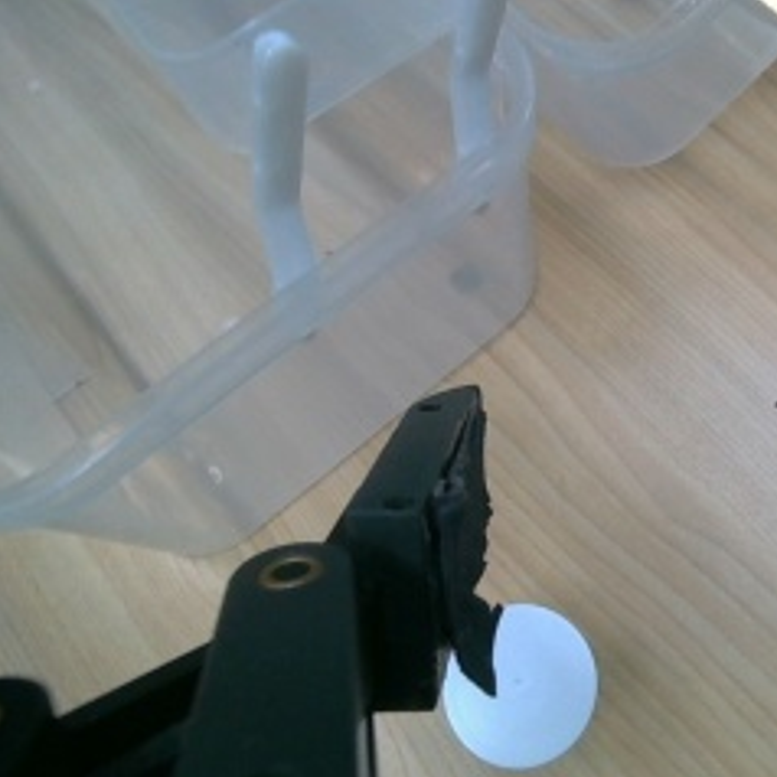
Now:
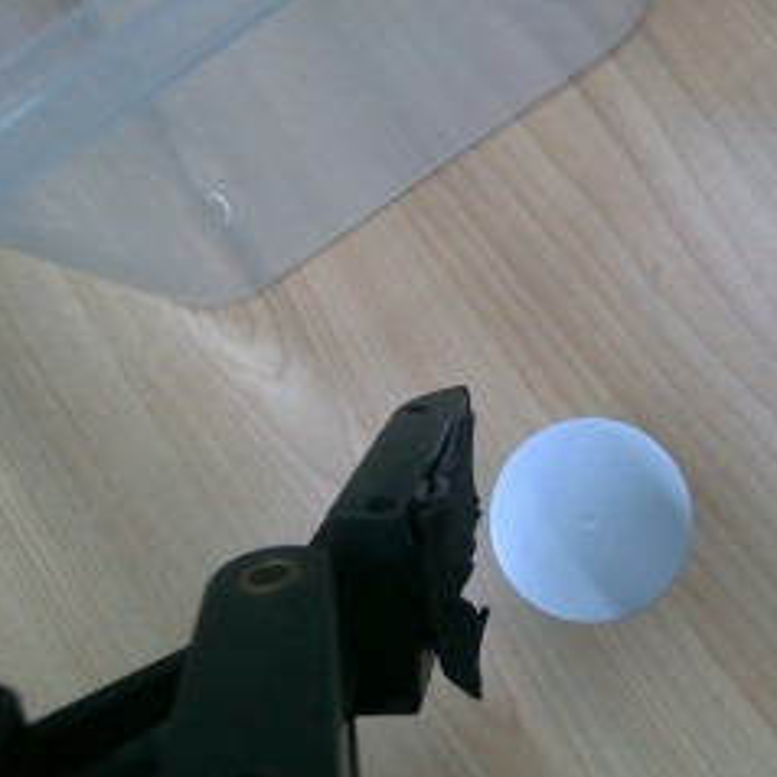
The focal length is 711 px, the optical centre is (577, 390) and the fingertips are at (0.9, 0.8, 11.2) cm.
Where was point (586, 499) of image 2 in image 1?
[518, 666]
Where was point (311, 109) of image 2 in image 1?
[292, 402]
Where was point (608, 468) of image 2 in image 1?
[535, 642]
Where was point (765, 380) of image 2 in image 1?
[657, 557]
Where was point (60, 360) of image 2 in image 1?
[78, 617]
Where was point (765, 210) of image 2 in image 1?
[639, 427]
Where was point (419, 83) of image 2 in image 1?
[370, 371]
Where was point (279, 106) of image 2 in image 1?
[269, 405]
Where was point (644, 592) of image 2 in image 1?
[567, 741]
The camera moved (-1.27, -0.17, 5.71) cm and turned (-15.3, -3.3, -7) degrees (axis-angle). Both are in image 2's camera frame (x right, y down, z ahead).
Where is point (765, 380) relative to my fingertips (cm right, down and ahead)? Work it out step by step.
Same point in image 1: (657, 557)
Lens distortion: small
Without the rotation = (657, 557) rotated by (15.3, 3.3, 7) degrees = (687, 376)
Disparity in x = 687 - 765 = -78 px
Pixels from centre = 687 - 577 = 110 px
Depth = (focal length · move right - pixels from centre · move ahead) / disparity = (711 · (-1.27) - 110 · 5.71) / (-78) = (-902.97 - 628.1) / (-78) = -1531.07 / (-78) = 19.6 cm
Right of the camera = (x - centre x) · depth / focal length = (765 - 577) · 19.6 / 711 = 5.2 cm
Down from the camera = (y - centre y) · depth / focal length = (380 - 390) · 19.6 / 711 = -0.3 cm
From the fingertips = (right, down, depth) - fingertips = (5.2, -0.3, 19.6) - (0.9, 0.8, 11.2) = (4.3, -1.1, 8.4) cm
Between the fingers? no
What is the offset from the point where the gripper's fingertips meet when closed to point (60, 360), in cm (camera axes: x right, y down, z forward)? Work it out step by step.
Same point in image 1: (78, 617)
Lens distortion: small
Without the rotation = (78, 617) rotated by (15.3, 3.3, 7) degrees = (142, 361)
Disparity in x = 142 - 60 = 82 px
Pixels from centre = 142 - 577 = -435 px
Depth = (focal length · move right - pixels from centre · move ahead) / disparity = (711 · (-1.27) - (-435) · 5.71) / 82 = (-902.97 - (-2483.85)) / 82 = 1580.88 / 82 = 19.3 cm
Right of the camera ≈ -14.2 cm
Down from the camera ≈ -0.8 cm
From the fingertips = (right, down, depth) - fingertips = (-14.2, -0.8, 19.3) - (0.9, 0.8, 11.2) = (-15.1, -1.6, 8.1) cm
Between the fingers? no
